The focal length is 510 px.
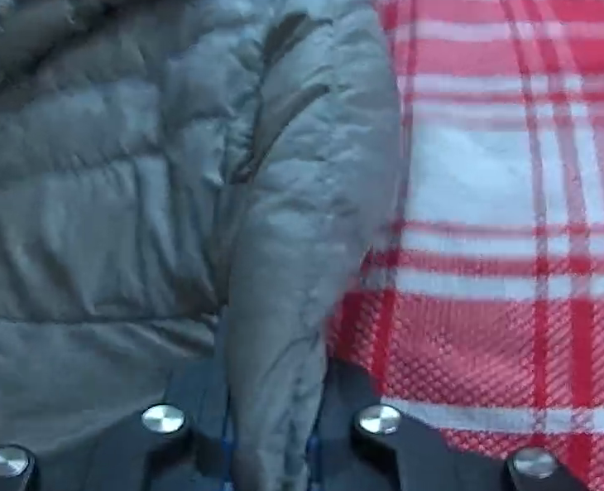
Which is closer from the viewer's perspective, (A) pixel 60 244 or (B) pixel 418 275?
(B) pixel 418 275

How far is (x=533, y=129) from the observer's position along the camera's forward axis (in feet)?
0.574

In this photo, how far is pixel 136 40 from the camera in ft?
0.850

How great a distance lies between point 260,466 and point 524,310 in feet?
0.315

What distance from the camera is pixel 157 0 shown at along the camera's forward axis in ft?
0.901

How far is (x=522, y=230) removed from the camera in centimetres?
15.7

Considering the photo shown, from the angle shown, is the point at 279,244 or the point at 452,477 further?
the point at 279,244

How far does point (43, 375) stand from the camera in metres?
0.172

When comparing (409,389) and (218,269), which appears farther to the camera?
(218,269)

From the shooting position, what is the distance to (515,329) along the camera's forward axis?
14.2 cm

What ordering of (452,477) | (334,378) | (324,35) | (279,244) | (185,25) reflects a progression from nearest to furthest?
(452,477) < (334,378) < (279,244) < (324,35) < (185,25)

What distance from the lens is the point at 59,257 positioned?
195 millimetres

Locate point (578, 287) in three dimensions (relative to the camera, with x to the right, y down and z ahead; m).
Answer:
(0.086, 0.015, 0.141)

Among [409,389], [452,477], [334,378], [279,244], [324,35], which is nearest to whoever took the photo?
[452,477]

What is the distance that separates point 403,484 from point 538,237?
0.369ft

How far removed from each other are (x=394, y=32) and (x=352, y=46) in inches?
2.32

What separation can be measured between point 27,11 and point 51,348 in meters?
0.262

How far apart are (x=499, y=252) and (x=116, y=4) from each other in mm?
273

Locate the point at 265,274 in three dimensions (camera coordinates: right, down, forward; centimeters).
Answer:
(-0.8, 0.7, 11.7)

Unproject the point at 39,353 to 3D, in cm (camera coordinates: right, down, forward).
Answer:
(-10.2, 4.5, 17.7)

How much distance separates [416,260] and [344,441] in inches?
3.56

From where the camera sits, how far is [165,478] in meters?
0.074

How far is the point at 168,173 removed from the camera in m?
0.199
